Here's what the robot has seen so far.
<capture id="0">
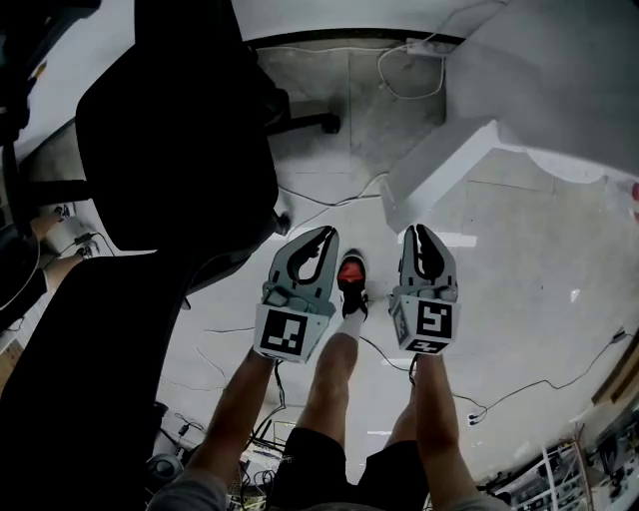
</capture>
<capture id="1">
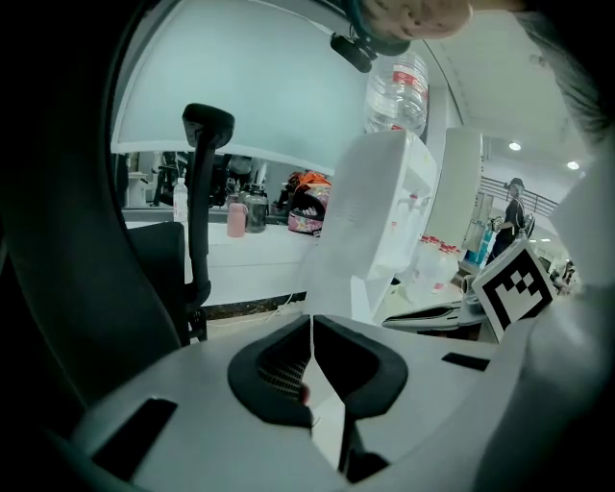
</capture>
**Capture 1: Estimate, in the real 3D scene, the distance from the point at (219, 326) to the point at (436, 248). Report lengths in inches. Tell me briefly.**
Roughly 58.7 inches.

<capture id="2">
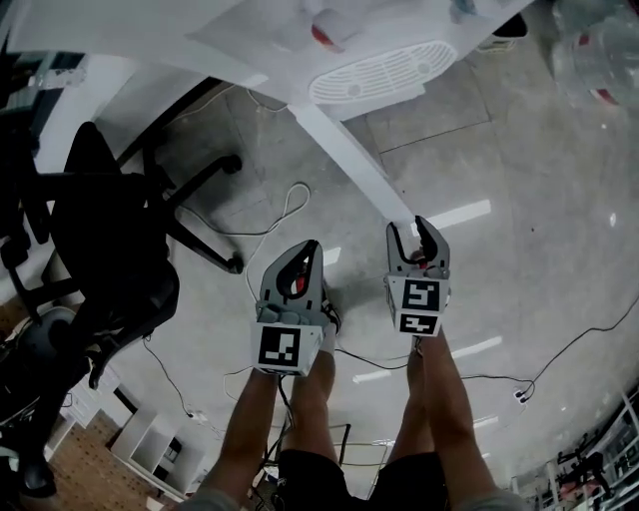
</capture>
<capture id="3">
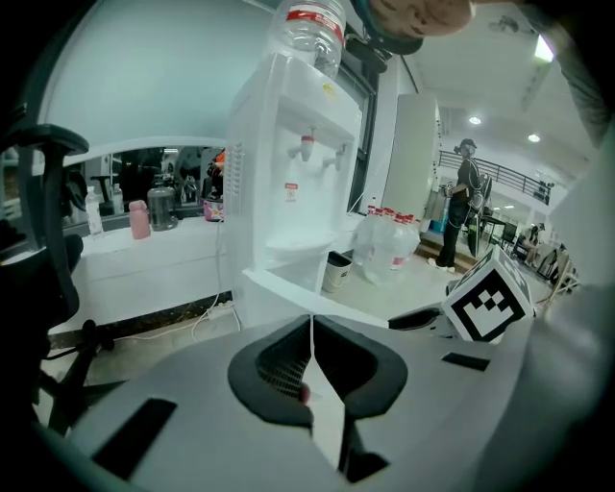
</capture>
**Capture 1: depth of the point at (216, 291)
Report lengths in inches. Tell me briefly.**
That's 20.7 inches.

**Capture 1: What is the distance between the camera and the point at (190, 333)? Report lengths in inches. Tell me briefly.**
The depth is 8.8 inches.

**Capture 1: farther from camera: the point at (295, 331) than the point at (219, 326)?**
No

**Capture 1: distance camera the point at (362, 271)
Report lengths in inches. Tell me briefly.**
Roughly 16.3 inches.

